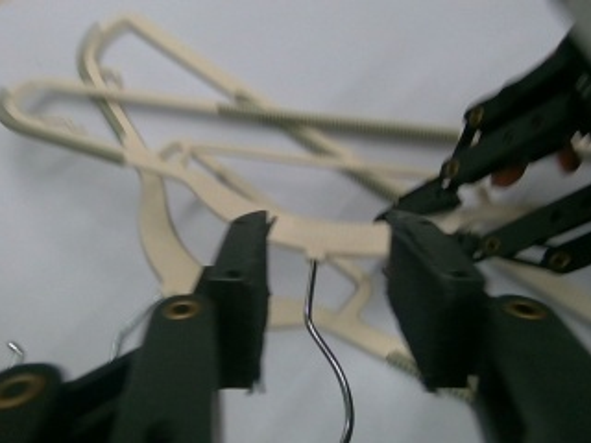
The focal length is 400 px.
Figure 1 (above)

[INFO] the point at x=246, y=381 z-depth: 0.080 m.
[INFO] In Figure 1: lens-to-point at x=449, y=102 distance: 0.272 m.
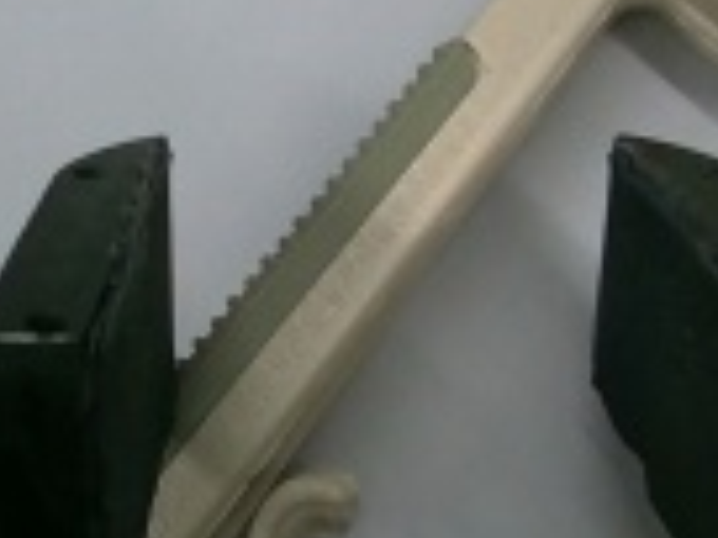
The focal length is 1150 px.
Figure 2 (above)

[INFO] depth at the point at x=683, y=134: 0.125 m.
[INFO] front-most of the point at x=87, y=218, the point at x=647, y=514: The point at x=87, y=218.
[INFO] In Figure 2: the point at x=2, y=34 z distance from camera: 0.145 m.
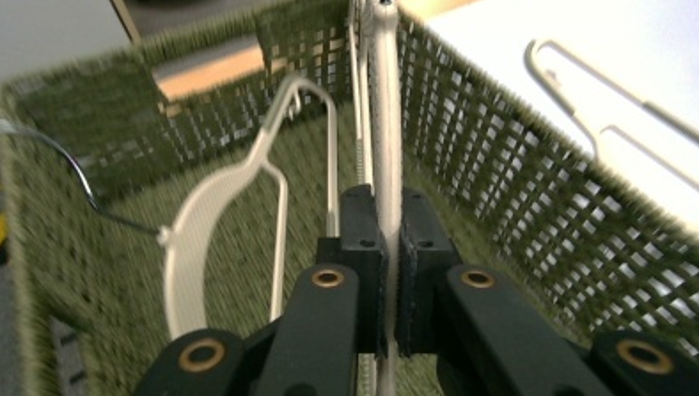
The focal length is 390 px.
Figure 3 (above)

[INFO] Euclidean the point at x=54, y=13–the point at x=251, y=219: 1.178 m.
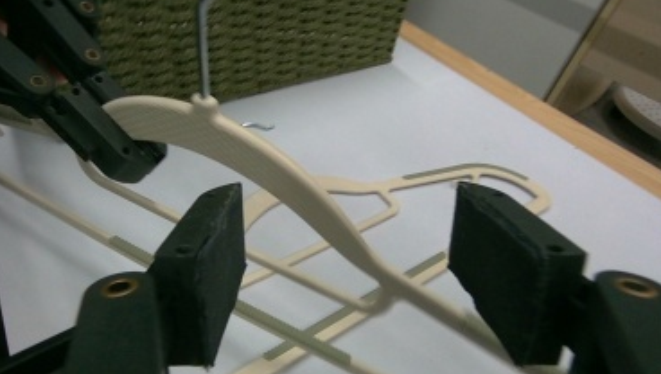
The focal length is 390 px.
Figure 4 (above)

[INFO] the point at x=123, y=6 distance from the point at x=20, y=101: 0.175 m.
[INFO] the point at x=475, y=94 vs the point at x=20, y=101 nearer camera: The point at x=20, y=101.
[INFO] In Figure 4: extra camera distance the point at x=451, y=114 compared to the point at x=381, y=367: 0.202 m.
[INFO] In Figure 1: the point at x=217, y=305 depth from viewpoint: 0.076 m.
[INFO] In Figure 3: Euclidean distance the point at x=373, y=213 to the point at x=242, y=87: 0.253 m.
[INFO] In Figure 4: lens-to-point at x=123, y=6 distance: 0.275 m.
